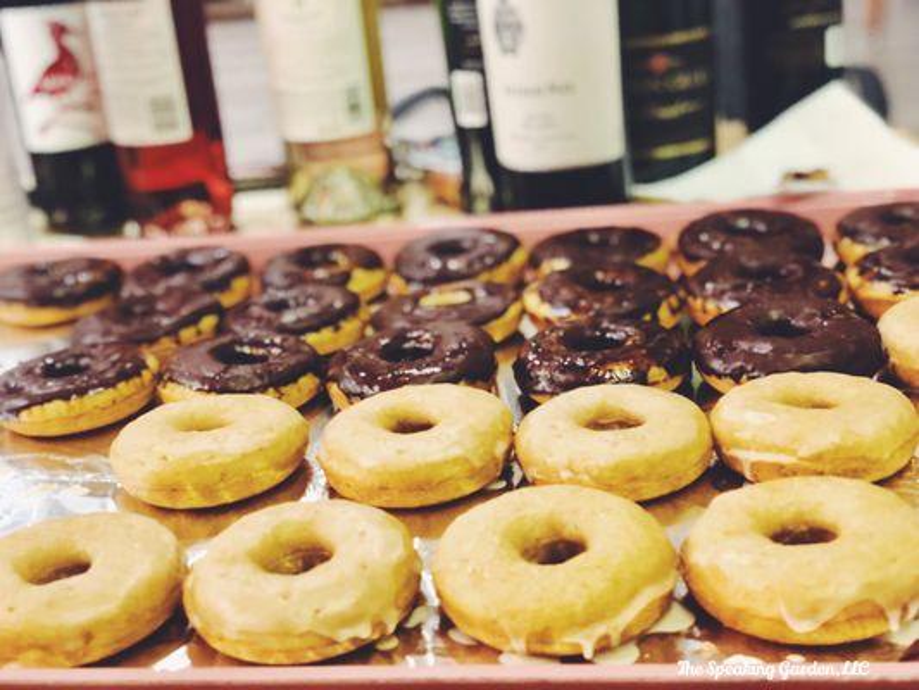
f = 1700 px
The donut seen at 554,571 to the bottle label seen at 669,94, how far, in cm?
35.3 cm
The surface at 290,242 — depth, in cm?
Approximately 90.4 cm.
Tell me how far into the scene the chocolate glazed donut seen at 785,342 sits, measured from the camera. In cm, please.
About 71.4 cm from the camera.
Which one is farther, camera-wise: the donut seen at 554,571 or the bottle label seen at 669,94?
The bottle label is farther.
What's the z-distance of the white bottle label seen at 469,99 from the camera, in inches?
Roughly 35.5 in.
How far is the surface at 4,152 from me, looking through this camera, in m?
It's about 0.934 m away.
